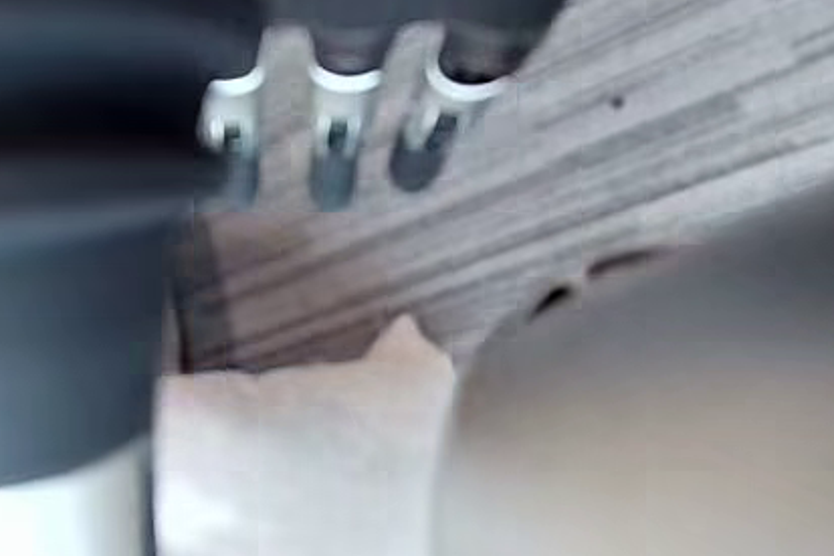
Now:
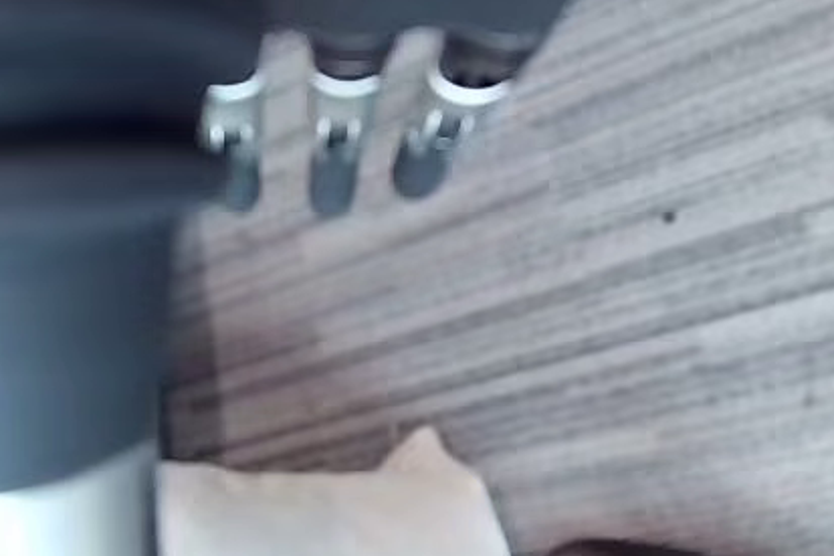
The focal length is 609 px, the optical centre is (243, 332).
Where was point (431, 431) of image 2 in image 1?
[409, 318]
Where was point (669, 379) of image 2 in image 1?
[611, 254]
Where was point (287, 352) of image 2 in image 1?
[284, 254]
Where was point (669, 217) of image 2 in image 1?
[617, 103]
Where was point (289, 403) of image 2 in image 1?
[288, 301]
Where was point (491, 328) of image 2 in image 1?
[460, 220]
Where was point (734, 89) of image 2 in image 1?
out of view
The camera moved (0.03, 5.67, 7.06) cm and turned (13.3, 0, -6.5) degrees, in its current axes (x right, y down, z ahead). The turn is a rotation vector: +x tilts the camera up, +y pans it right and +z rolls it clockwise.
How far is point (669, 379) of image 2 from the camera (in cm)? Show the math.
Match in image 1: (611, 254)
Lens distortion: small
Corrected for the turn = (611, 254) rotated by (-13.3, 0, 6.5) degrees = (611, 438)
Parallax in y = 438 - 379 = 59 px
Pixels from centre = 438 - 332 = 106 px
Depth = (focal length * move down - pixels from centre * move ahead) / parallax = (609 * 5.67 - 106 * 7.06) / 59 = (3453.03 - 748.36) / 59 = 2704.67 / 59 = 45.8 cm
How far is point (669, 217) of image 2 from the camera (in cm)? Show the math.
Match in image 1: (617, 103)
Lens distortion: small
Corrected for the turn = (617, 103) rotated by (-13.3, 0, 6.5) degrees = (613, 294)
Parallax in y = 294 - 217 = 77 px
Pixels from centre = 294 - 332 = -38 px
Depth = (focal length * move down - pixels from centre * move ahead) / parallax = (609 * 5.67 - (-38) * 7.06) / 77 = (3453.03 - (-268.28)) / 77 = 3721.31 / 77 = 48.3 cm
